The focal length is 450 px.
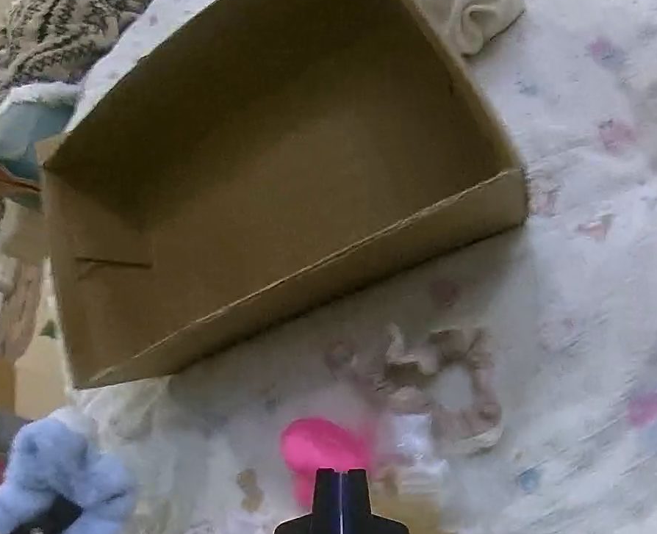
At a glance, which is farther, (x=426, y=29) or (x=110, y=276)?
(x=110, y=276)

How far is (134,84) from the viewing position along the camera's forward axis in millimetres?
270

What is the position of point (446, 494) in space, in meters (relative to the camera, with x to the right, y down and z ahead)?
(0.054, 0.101, 0.181)

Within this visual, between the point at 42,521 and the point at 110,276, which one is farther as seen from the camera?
the point at 110,276

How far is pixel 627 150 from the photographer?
0.730 ft

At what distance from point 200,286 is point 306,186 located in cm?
11.1

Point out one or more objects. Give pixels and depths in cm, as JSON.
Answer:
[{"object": "frilly beige scrunchie", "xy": [432, 382], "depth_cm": 21.0}]

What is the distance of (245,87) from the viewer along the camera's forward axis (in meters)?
0.32

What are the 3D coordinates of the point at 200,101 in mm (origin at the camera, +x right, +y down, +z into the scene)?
(-94, -128, 317)

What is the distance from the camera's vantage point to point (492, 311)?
21.0 centimetres

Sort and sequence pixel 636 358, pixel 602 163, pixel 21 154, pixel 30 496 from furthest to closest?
1. pixel 21 154
2. pixel 602 163
3. pixel 30 496
4. pixel 636 358

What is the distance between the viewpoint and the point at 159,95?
29.1cm

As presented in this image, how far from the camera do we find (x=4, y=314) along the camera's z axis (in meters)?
2.34

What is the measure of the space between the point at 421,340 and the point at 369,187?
4.24 inches

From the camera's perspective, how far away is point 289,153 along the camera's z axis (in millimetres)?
318

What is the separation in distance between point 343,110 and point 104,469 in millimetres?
269

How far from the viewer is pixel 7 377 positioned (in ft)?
6.00

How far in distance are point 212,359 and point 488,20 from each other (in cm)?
31.7
